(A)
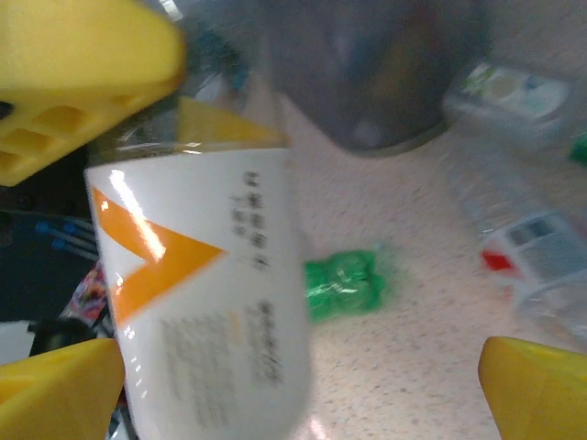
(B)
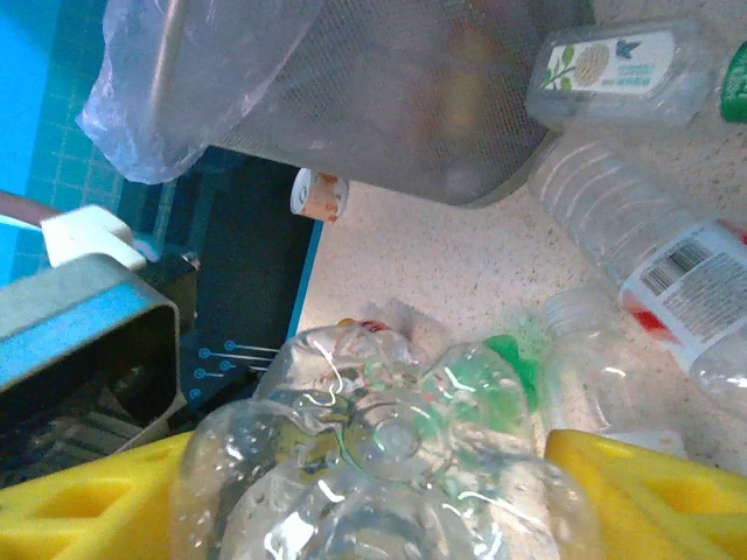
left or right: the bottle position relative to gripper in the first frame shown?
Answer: right
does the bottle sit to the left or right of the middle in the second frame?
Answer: right
